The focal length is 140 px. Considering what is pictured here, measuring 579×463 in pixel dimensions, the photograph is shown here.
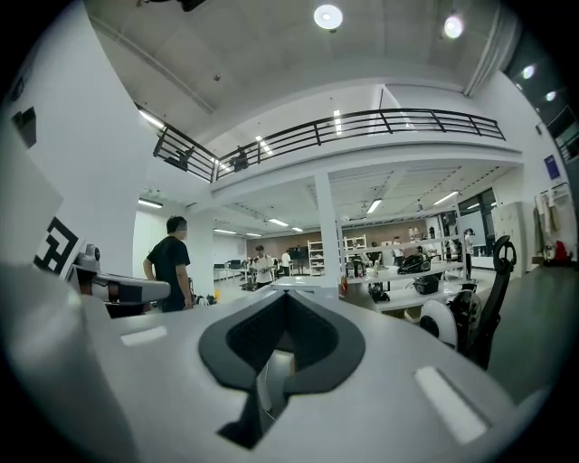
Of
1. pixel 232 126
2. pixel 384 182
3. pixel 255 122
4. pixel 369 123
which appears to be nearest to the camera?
pixel 369 123

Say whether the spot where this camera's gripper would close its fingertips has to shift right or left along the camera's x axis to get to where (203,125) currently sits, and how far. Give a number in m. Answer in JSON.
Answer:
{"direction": "left", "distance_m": 2.781}

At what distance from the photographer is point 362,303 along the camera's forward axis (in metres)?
0.90

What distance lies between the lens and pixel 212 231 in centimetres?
417.0

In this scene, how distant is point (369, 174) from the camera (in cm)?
233.9

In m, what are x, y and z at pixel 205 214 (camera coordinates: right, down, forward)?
(-2.642, -0.416, 4.008)

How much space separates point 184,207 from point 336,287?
13.779 feet

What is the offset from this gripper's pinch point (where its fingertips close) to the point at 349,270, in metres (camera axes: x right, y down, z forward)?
(0.862, 0.547, 1.657)

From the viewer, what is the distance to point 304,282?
0.85m

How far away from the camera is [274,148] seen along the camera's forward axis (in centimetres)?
251.7

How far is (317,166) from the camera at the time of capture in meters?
1.97

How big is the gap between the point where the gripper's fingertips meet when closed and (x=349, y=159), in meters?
2.19

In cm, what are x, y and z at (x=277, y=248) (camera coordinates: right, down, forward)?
(-51.1, 96.6, 637.2)

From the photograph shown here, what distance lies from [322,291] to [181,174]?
303.9 cm

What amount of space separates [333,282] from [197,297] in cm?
354.3

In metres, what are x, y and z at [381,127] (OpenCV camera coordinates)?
(1.696, -1.836, 1.872)

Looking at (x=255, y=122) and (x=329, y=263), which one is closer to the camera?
(x=329, y=263)

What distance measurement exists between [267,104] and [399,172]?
3.35 m

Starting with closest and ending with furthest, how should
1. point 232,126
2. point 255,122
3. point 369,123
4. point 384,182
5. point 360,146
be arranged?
point 360,146
point 369,123
point 384,182
point 232,126
point 255,122

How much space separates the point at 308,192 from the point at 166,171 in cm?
283.1

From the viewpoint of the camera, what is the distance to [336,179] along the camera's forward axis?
101.08 inches

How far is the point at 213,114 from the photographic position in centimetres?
329.6

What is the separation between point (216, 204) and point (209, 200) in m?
0.19

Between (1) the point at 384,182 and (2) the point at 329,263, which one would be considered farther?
(1) the point at 384,182

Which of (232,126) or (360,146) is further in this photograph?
(232,126)

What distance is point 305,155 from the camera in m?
1.95

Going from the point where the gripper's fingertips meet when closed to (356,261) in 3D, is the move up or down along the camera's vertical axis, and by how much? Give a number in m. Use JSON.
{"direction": "down", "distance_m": 0.420}
